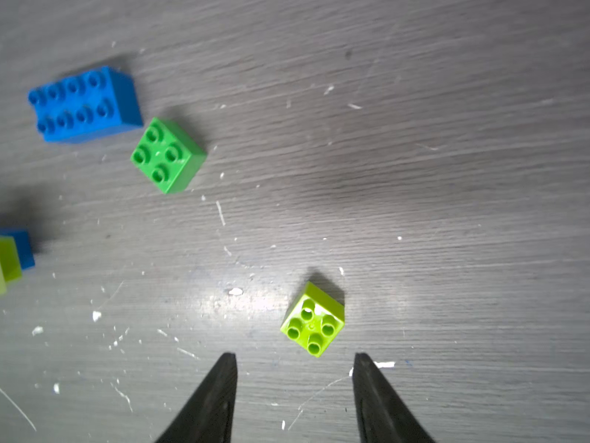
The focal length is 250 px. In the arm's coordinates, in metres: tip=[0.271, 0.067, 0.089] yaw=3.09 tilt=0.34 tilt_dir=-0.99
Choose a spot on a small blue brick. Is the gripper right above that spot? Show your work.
Small blue brick: at (86, 106)
Going straight down, the gripper lands at: (327, 278)
Gap right in the picture ≈ -0.156 m
Gap up in the picture ≈ 0.106 m
Picture right, in the arm's axes = (cos(yaw), sin(yaw)) = (cos(3.09), sin(3.09)) = (-0.999, 0.052)
Picture up, in the arm's axes = (-sin(yaw), cos(yaw)) = (-0.052, -0.999)
Move = gap right × picture right + gap up × picture up = -0.156 × (-0.999, 0.052) + 0.106 × (-0.052, -0.999) = (0.150, -0.114) m
New position = tip + move = (0.271, 0.067) + (0.150, -0.114) = (0.421, -0.047) m
Distance to move = √(0.150² + (-0.114)²) = 0.188 m
Lined up (within 0.02 m)? 0.188 ≥ 0.02, so no
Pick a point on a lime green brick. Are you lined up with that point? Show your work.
Lime green brick: at (167, 155)
Going straight down, the gripper lands at: (327, 278)
Gap right in the picture ≈ -0.098 m
Gap up in the picture ≈ 0.076 m
Picture right, in the arm's axes = (cos(yaw), sin(yaw)) = (cos(3.09), sin(3.09)) = (-0.999, 0.052)
Picture up, in the arm's axes = (-sin(yaw), cos(yaw)) = (-0.052, -0.999)
Move = gap right × picture right + gap up × picture up = -0.098 × (-0.999, 0.052) + 0.076 × (-0.052, -0.999) = (0.094, -0.081) m
New position = tip + move = (0.271, 0.067) + (0.094, -0.081) = (0.365, -0.014) m
Distance to move = √(0.094² + (-0.081)²) = 0.124 m
Lined up (within 0.02 m)? 0.124 ≥ 0.02, so no
